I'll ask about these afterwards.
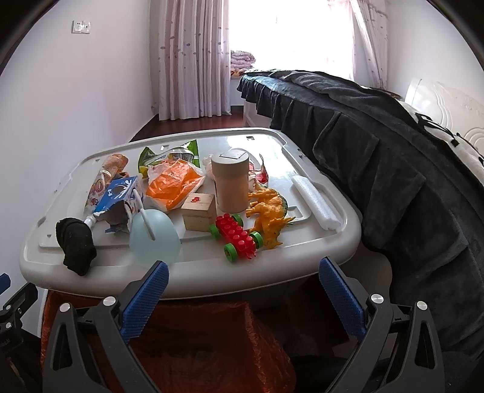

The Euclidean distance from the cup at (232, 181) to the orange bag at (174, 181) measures 0.092 m.
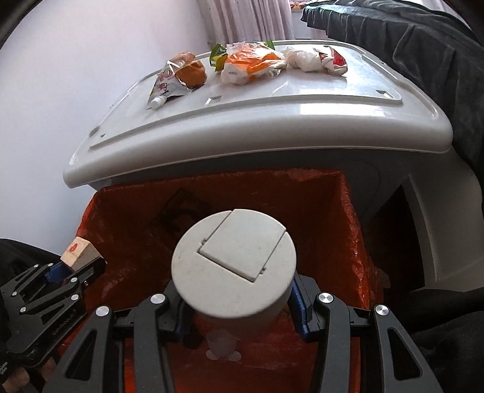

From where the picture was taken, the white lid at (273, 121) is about 0.166 m away.
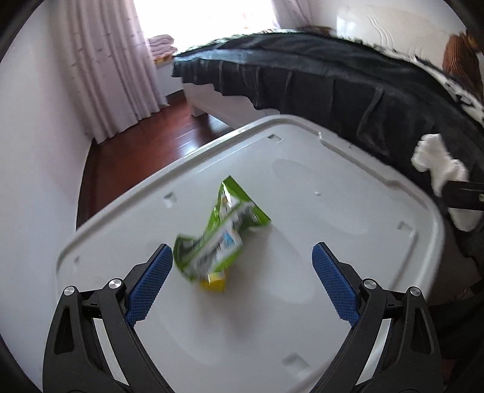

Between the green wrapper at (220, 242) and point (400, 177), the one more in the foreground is the green wrapper at (220, 242).
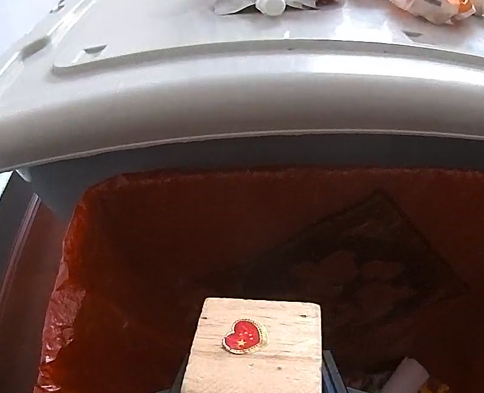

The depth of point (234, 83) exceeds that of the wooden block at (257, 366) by 0.091 m.
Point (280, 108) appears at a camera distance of 0.176 m.
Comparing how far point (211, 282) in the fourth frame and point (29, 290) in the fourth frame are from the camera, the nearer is point (211, 282) in the fourth frame.
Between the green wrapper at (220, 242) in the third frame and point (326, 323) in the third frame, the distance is 0.144 m.
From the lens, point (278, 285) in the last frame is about 0.269 m away.
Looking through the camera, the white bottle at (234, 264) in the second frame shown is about 0.071 m away.
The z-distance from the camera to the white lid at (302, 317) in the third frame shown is 0.156 m.
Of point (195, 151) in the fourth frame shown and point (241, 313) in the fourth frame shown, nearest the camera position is point (241, 313) in the fourth frame shown.
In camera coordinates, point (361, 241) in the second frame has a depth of 0.140 m.
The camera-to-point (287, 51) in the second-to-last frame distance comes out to 0.370 m.
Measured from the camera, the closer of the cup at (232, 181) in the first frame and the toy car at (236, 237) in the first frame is the toy car.
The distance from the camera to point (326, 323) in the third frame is 0.145 m.
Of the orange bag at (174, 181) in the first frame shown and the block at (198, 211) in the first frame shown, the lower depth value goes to the block.
